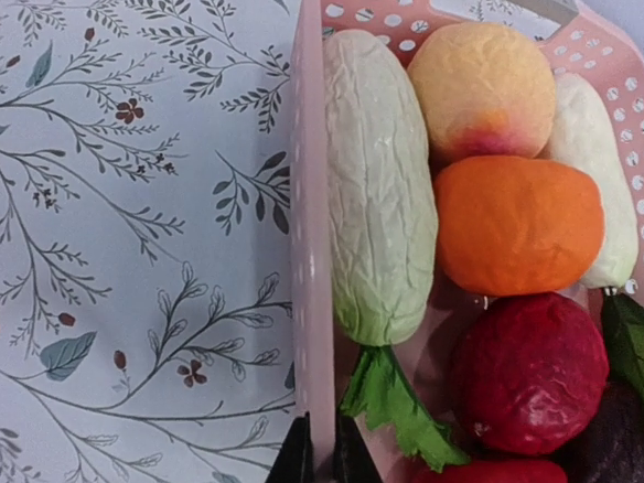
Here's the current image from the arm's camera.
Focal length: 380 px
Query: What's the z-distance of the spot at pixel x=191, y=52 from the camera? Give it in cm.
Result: Seen from the camera, the spot at pixel x=191, y=52 lies at a depth of 17.4 cm.
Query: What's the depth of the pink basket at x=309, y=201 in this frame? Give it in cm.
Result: The distance from the camera to the pink basket at x=309, y=201 is 9.0 cm.
